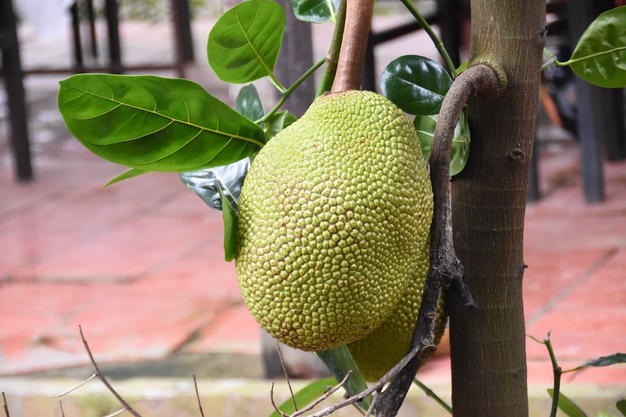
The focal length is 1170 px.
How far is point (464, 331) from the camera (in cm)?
159.2
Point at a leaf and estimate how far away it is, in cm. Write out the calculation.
Location: (154, 123)
Edge pixels: (58, 102), (263, 143)
Span in pixels = sqrt((263 - 58)**2 + (143 - 102)**2) = 209 px
Real span ~ 26.2 cm
Distance = focal length * real span / span in pixels = 1170 * 26.2 / 209 = 146.7 cm
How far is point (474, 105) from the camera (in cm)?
156.9
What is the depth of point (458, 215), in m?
1.624
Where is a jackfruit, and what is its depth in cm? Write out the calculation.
Location: (332, 222)
Edge pixels: (294, 345), (371, 93)
Span in pixels = sqrt((371 - 294)**2 + (345 - 93)**2) = 264 px
Real span ~ 32.7 cm
Distance = focal length * real span / span in pixels = 1170 * 32.7 / 264 = 144.9 cm
